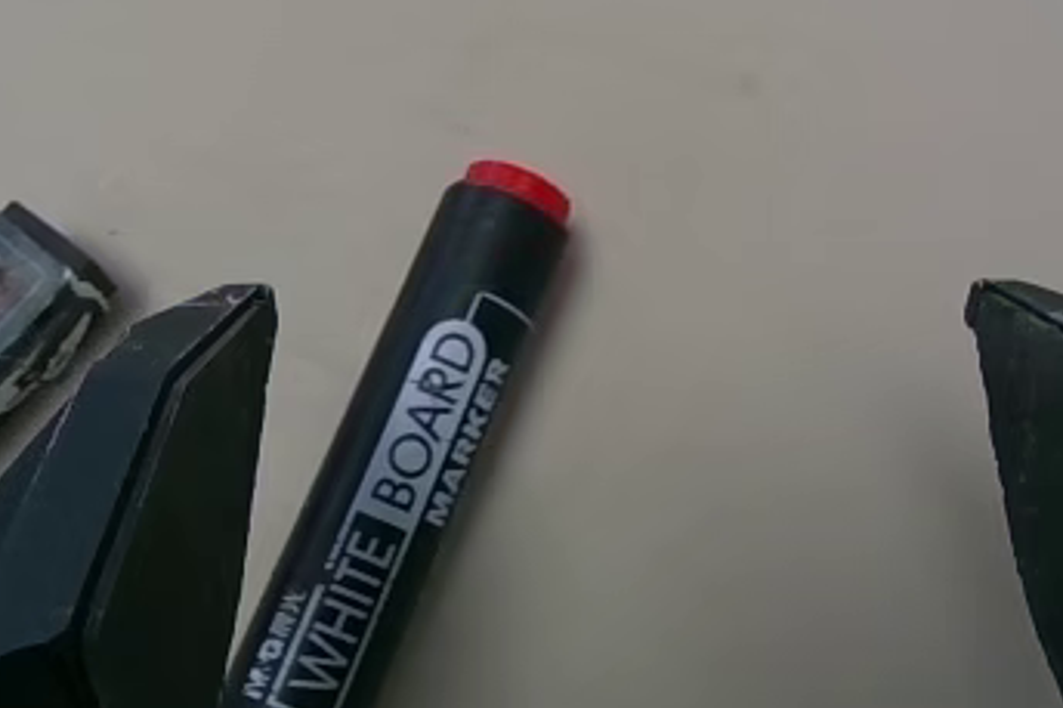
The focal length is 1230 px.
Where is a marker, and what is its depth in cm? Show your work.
Pixel: (372, 505)
Opposite edges: (277, 571), (402, 625)
Apparent span = sqrt((402 - 277)^2 + (625 - 571)^2) = 136 px
Physical span ≈ 1.6 cm
Distance from the camera = focal length * physical span / apparent span = 1230 * 1.6 / 136 = 14.5 cm
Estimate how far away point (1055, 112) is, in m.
0.186
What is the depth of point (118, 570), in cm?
8.1
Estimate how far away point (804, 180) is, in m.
0.178
